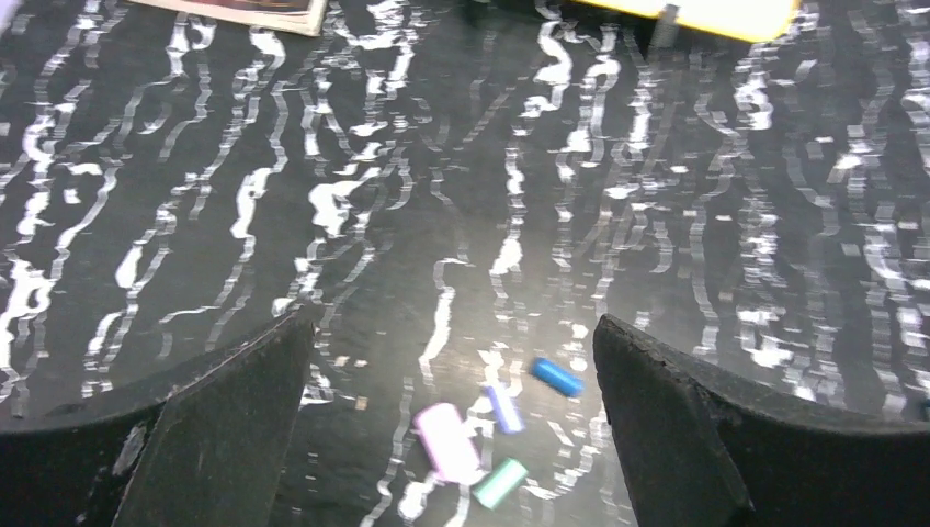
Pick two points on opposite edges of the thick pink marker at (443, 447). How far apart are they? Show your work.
Real size ≈ 2.4 cm
Endpoints: (428, 455), (468, 437)
Apparent size = √((468 - 428)² + (455 - 437)²) = 44 px
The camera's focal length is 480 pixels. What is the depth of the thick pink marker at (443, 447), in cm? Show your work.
Distance from the camera = focal length × real size / apparent size = 480 × 2.4 / 44 = 26.2 cm
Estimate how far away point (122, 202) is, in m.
0.303
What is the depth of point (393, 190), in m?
0.326
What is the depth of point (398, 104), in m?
0.345
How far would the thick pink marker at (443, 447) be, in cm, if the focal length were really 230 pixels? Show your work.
Distance from the camera = focal length × real size / apparent size = 230 × 2.4 / 44 = 12.5 cm
